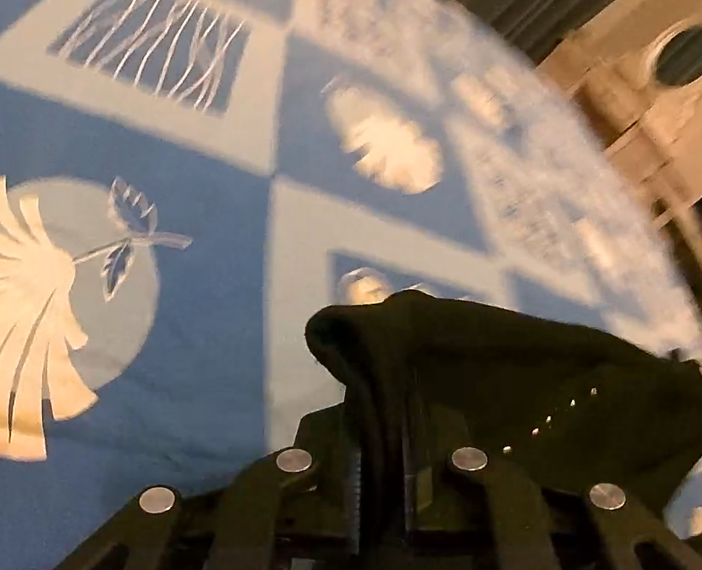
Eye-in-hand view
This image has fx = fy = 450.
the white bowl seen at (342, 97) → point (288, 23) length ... Not visible.
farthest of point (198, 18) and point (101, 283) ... Point (198, 18).
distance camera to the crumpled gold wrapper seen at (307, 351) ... Not found.
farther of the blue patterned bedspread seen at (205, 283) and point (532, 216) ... Point (532, 216).
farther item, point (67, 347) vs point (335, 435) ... Point (67, 347).
